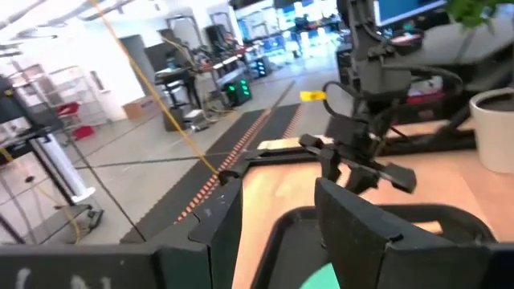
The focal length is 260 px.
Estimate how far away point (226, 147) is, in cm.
308.4
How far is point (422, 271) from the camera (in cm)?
5.0
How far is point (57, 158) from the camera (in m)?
2.454
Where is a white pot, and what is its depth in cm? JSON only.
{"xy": [493, 120], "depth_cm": 47.1}
